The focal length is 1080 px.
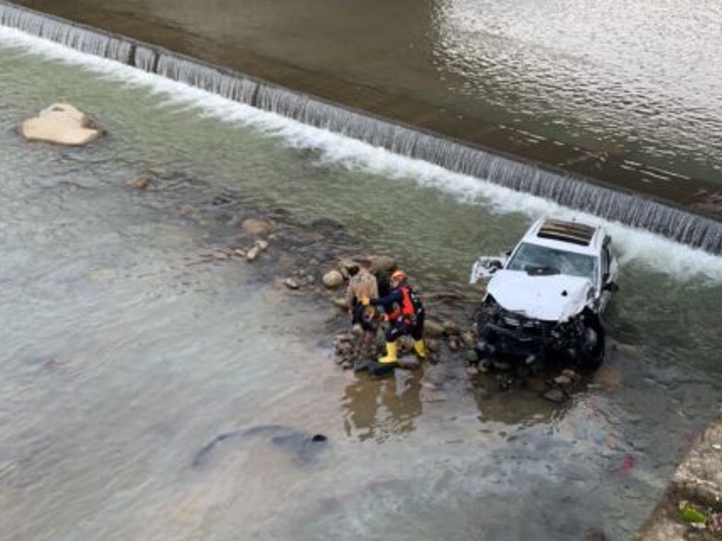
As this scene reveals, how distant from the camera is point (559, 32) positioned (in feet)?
77.1

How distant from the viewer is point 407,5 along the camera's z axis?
25.6m

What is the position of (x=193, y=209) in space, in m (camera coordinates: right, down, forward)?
(-2.67, -0.97, 17.40)

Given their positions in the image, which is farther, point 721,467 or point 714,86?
point 714,86

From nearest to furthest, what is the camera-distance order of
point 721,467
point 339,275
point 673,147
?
1. point 721,467
2. point 339,275
3. point 673,147

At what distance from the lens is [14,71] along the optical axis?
2280 cm

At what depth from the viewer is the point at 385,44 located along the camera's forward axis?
906 inches

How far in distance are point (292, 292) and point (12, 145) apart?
7.24 m

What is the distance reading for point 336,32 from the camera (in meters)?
23.8

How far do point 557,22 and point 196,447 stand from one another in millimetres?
15413

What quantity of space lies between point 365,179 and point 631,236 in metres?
4.70

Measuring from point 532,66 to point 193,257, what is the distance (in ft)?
29.1

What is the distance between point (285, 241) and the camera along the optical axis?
16449 millimetres

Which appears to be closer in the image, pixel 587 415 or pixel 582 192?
pixel 587 415

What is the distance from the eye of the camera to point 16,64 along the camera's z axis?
23134 millimetres

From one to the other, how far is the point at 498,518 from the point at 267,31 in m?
15.4

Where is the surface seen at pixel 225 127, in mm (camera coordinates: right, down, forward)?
(-2529, -2676, 20363)

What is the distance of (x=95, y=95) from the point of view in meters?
21.7

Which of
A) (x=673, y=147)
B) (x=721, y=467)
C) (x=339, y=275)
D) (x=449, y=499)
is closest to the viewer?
(x=721, y=467)

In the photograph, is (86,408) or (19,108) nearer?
(86,408)

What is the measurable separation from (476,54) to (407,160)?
4.57 metres

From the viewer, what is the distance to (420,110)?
19.6 m

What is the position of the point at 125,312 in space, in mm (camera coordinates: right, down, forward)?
(-3186, 575, 14773)
